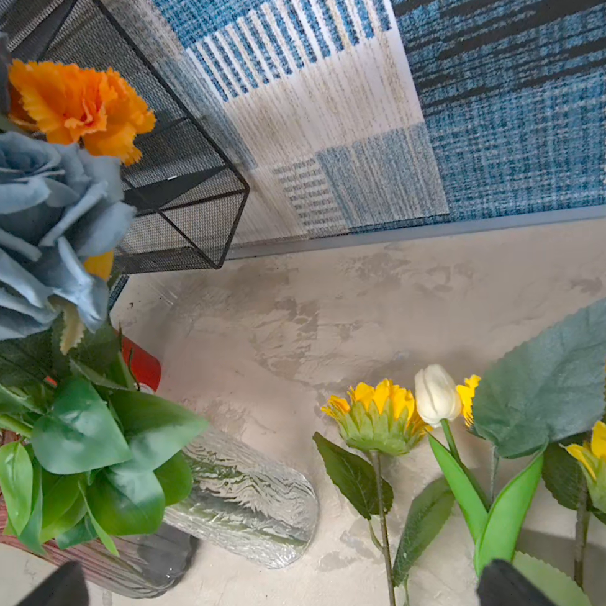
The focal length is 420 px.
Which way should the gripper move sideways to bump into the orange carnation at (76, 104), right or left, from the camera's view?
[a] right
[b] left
b
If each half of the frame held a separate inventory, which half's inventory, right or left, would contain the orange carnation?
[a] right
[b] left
b
